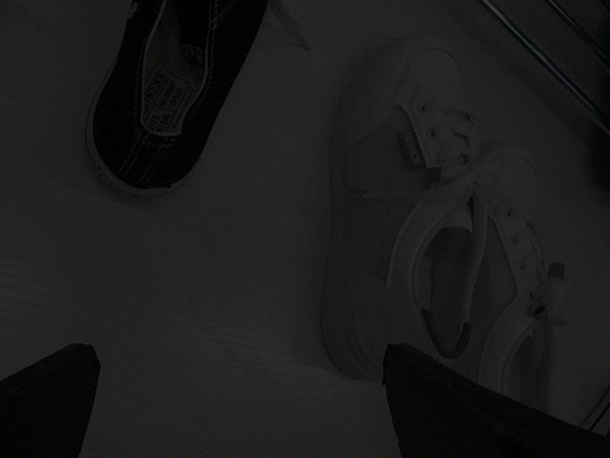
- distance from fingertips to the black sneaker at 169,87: 21 centimetres.
